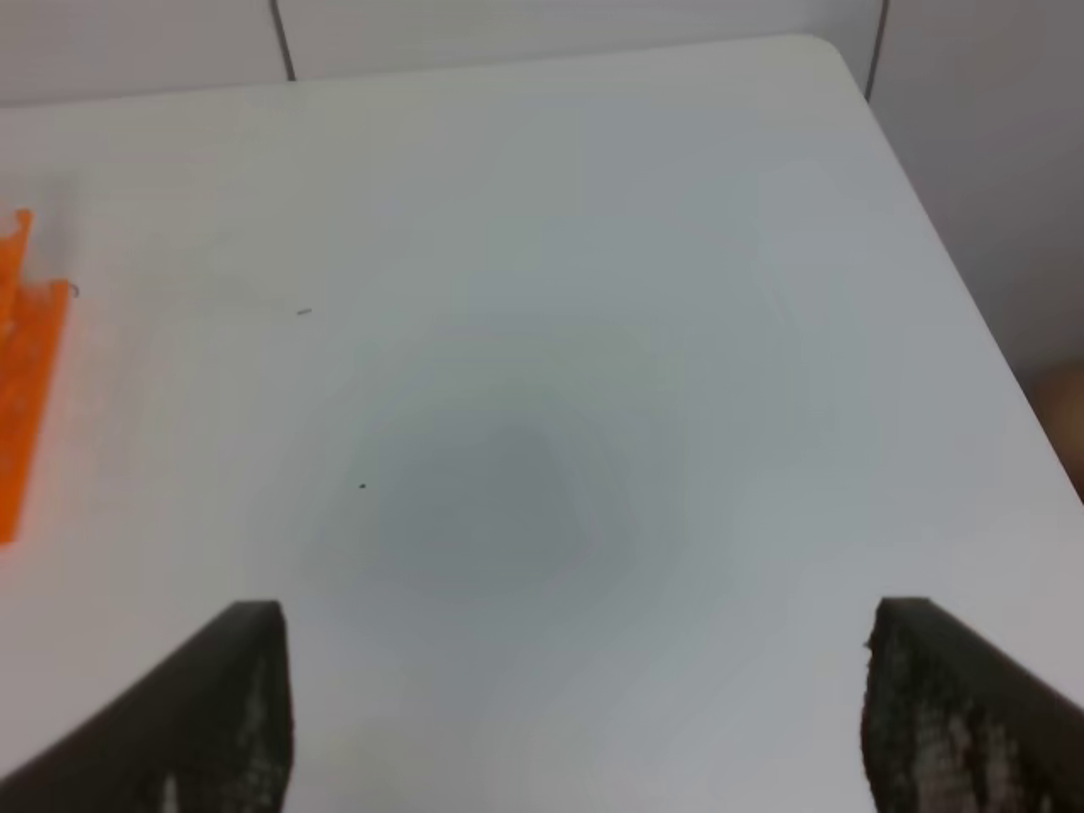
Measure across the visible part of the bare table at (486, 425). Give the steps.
Physical size ≈ 46.5 cm
Opposite edges: (44, 425), (1037, 425)
Size in the image = 1037 − 44 = 993 px
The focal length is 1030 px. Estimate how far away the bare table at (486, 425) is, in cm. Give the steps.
Depth = focal length × physical size / size in the image = 1030 × 46.5 / 993 = 48.2 cm
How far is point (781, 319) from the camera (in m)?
0.528
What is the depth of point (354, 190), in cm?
61.1
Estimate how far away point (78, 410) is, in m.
0.503
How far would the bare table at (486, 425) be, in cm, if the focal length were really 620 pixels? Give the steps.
Depth = focal length × physical size / size in the image = 620 × 46.5 / 993 = 29.0 cm
